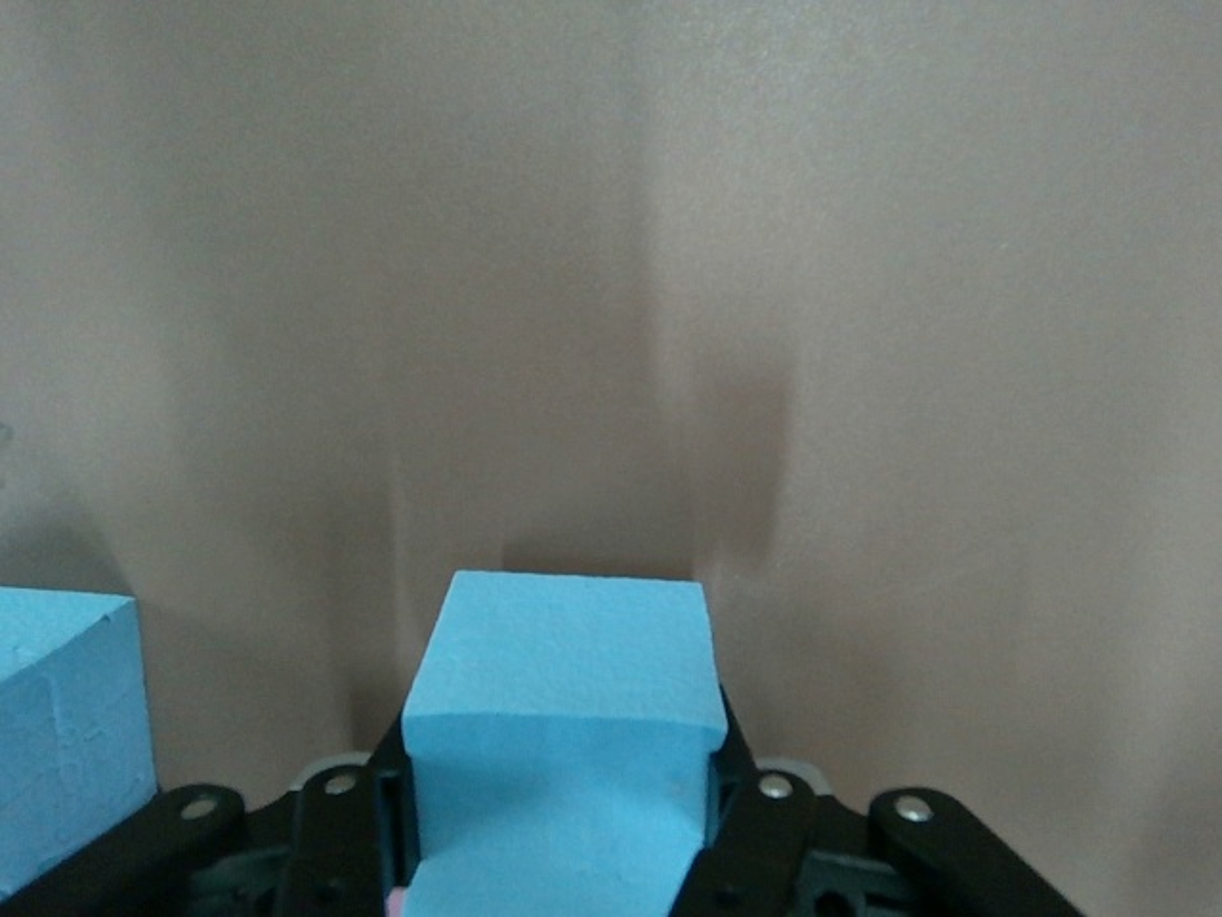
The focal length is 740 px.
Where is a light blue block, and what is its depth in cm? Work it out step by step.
Pixel: (566, 715)
Edge pixels: (405, 744), (720, 744)
Size in pixels = 720 - 405 = 315 px
Real size ≈ 5.3 cm
Depth = focal length · real size / size in pixels = 740 · 5.3 / 315 = 12.5 cm
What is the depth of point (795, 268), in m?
0.17
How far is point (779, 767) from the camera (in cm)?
19.2
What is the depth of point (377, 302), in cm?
16.9
